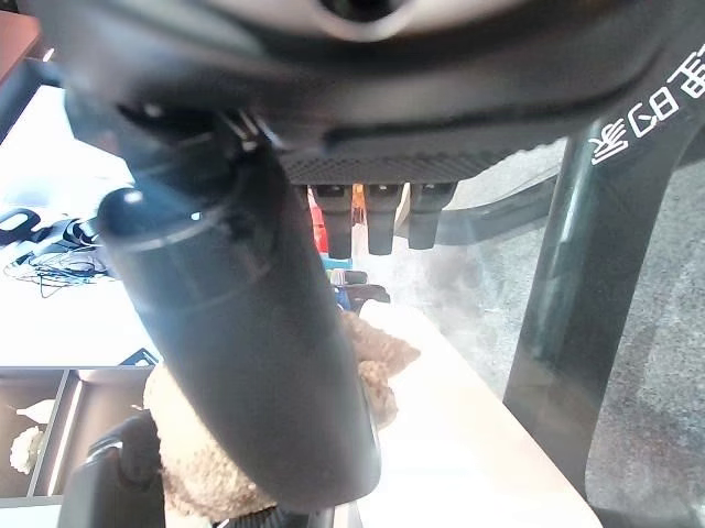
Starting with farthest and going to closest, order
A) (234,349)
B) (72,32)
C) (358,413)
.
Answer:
(358,413), (234,349), (72,32)

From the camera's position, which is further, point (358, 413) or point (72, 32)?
point (358, 413)

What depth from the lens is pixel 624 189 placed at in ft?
0.76

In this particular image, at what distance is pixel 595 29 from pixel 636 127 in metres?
0.24

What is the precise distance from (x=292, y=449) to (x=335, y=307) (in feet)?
0.12

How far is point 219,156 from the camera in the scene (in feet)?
0.17

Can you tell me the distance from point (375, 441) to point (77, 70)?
0.10 meters

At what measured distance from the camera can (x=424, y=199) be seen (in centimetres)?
11.9

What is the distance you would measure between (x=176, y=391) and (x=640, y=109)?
0.985 feet

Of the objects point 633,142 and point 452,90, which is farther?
point 633,142

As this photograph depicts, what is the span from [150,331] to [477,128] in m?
0.07

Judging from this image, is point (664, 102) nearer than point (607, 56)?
No

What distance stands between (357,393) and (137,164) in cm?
6.9

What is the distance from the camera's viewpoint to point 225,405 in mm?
69

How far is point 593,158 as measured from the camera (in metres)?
0.24

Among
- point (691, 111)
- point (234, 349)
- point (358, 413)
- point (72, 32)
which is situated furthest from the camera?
point (691, 111)

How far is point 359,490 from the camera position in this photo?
0.326 feet

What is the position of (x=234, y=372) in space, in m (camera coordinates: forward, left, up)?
(0.064, 0.022, -0.019)

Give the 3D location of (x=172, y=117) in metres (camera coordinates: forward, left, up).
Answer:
(0.050, 0.027, 0.024)

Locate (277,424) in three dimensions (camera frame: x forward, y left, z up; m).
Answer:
(0.075, 0.016, -0.033)

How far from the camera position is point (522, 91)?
0.157ft

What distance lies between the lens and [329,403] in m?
0.08

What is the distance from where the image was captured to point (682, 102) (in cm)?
18.8
